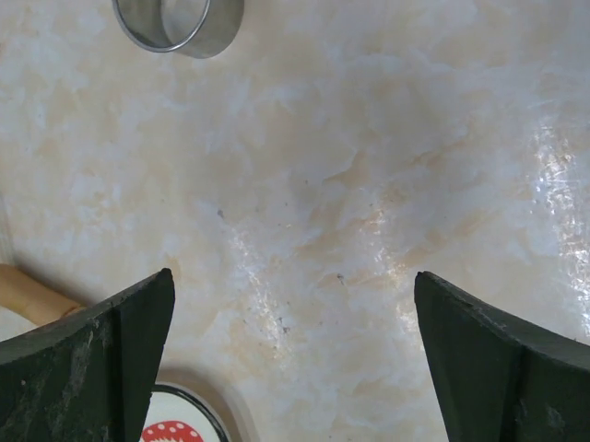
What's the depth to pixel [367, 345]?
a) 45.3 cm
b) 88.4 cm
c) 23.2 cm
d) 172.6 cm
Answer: c
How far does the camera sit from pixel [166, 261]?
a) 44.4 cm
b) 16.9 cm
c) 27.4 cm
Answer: c
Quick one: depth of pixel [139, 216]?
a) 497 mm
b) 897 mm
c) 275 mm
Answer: c
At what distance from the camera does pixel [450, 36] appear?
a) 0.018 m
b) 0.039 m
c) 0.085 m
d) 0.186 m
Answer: d
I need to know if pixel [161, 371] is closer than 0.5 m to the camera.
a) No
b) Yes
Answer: b
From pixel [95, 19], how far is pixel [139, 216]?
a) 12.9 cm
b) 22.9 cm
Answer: a
